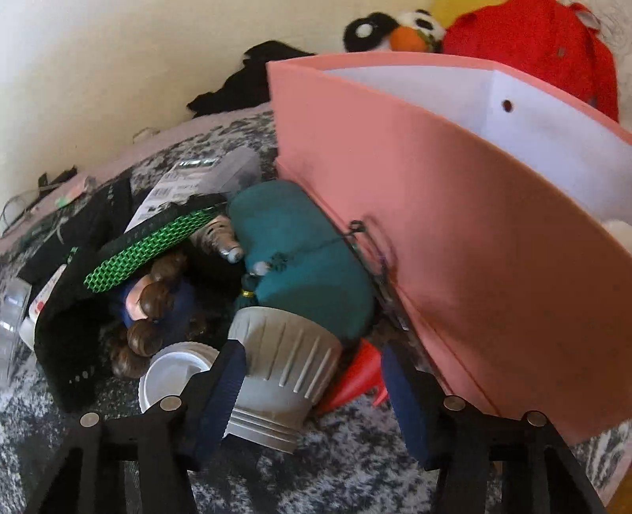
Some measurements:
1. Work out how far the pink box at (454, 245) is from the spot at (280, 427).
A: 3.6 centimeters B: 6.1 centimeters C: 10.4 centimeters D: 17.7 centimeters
C
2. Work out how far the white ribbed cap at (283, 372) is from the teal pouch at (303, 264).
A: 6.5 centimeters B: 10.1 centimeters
A
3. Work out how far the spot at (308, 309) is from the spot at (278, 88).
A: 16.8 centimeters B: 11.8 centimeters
A
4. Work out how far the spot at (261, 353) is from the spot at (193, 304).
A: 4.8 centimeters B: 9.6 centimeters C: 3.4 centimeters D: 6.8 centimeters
D
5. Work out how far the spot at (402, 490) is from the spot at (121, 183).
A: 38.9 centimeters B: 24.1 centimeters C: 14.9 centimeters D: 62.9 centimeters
A
